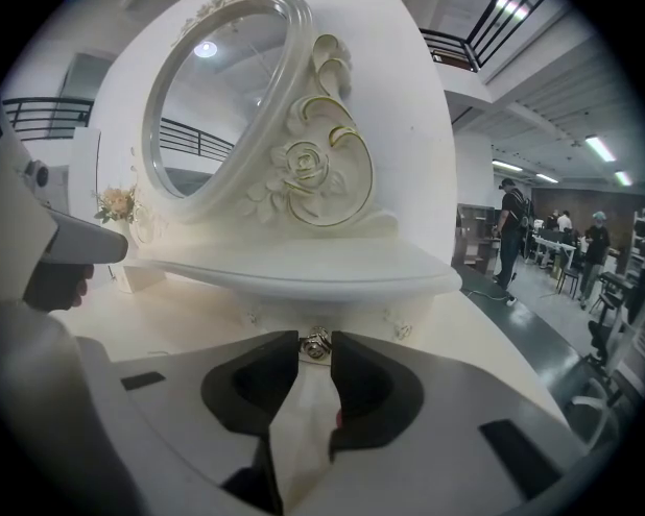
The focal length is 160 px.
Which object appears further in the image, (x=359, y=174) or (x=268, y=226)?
(x=268, y=226)

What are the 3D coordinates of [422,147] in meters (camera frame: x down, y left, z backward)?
(-0.170, -0.155, -0.190)

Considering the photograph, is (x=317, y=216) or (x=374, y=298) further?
(x=317, y=216)

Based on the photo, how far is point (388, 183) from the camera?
21.2 centimetres

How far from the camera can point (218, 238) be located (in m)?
0.256

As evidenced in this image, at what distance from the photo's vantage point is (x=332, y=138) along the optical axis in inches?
6.87

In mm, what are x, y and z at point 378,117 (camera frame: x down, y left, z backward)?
(-217, -88, -188)

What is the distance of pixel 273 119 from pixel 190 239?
0.930 feet

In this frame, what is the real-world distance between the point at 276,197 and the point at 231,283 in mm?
146

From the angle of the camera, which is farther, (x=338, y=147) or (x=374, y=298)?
(x=338, y=147)

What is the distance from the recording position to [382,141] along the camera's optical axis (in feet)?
0.651

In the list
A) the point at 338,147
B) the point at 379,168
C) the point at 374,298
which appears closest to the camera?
the point at 374,298

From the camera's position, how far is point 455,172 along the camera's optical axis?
0.634 feet

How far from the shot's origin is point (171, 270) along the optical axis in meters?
0.142

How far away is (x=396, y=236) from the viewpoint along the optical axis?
0.677 feet

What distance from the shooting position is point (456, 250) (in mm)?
2579

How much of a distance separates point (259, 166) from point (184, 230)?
0.231m

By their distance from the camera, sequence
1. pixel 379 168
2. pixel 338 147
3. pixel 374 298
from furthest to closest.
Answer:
pixel 379 168 > pixel 338 147 > pixel 374 298

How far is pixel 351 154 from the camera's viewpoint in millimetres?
176

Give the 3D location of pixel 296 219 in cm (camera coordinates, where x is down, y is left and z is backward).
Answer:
(-5.4, 3.6, -21.7)

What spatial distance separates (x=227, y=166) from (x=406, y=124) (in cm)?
28.5

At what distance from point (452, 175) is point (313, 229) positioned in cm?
24.1

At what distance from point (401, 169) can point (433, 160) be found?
59 millimetres
